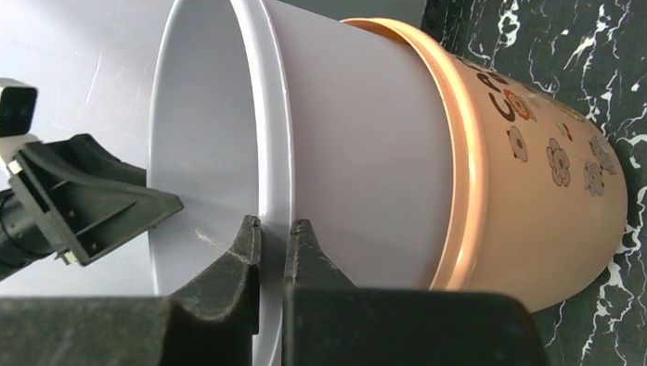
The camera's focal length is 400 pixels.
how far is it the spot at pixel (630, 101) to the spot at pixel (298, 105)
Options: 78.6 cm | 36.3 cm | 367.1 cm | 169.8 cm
36.3 cm
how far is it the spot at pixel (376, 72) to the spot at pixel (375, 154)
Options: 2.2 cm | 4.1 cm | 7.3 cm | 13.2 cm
4.1 cm
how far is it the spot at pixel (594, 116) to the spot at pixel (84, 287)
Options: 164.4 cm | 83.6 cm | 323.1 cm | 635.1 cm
83.6 cm
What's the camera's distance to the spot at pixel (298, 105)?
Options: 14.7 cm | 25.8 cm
14.7 cm
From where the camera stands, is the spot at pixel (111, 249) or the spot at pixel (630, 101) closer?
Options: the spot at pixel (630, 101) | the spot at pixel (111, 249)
the spot at pixel (111, 249)
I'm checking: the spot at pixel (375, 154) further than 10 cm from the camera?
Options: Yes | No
Yes
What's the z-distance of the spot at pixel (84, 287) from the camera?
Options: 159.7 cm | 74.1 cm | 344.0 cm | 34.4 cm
74.1 cm
